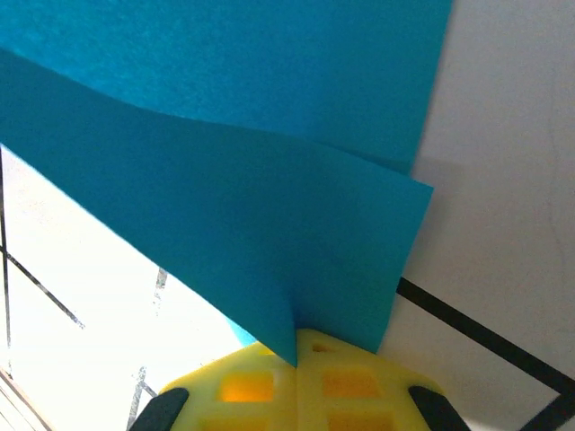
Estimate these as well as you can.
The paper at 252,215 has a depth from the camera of 3.3 in.
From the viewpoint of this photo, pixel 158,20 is 3.3 in away.
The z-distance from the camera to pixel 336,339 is 3.2 in.
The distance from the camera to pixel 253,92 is 3.1 in.
